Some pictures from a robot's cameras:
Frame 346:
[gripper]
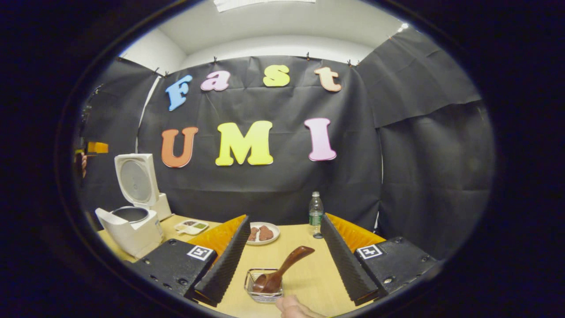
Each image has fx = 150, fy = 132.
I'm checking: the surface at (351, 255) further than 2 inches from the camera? yes
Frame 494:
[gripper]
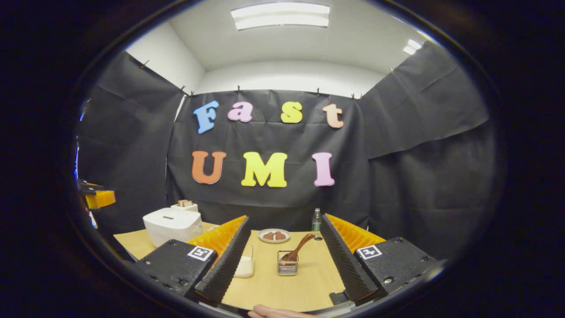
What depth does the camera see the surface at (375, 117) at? 37.2 inches
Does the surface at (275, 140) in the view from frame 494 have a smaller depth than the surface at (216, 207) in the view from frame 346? no
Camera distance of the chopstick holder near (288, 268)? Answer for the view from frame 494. 14.2 inches
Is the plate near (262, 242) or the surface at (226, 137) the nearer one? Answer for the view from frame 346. the plate near (262, 242)
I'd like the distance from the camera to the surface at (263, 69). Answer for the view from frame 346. 32.1 inches
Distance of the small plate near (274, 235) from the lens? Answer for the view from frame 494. 31.4 inches
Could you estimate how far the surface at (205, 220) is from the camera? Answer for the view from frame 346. 29.0 inches
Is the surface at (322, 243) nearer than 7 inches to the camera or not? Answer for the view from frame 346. no
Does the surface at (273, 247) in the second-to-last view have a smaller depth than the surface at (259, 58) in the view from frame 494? yes
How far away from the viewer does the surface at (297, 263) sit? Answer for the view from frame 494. 14.7 inches
